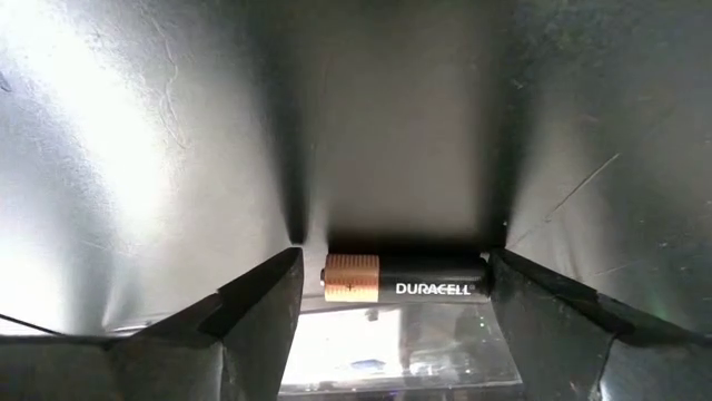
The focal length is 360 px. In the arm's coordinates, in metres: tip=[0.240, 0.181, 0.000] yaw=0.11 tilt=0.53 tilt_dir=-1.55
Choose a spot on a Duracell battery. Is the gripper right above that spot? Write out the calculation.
Duracell battery: pixel (362, 277)
Spot straight below the gripper: (392, 264)
Offset right in the image ~ -0.009 m
Offset up in the image ~ 0.000 m
Image right, in the arm's axes = (cos(yaw), sin(yaw)) = (cos(0.11), sin(0.11)) = (0.994, 0.110)
Image up, in the arm's axes = (-sin(yaw), cos(yaw)) = (-0.110, 0.994)
Move = offset right * image right + offset up * image up = -0.009 * (0.994, 0.110) + 0.000 * (-0.110, 0.994) = (-0.009, -0.001) m
Goal = tip + move = (0.240, 0.181) + (-0.009, -0.001) = (0.231, 0.180) m
Length of the move = sqrt((-0.009)**2 + (-0.001)**2) = 0.009 m
Lined up (within 0.02 m)? 0.009 < 0.02, so yes
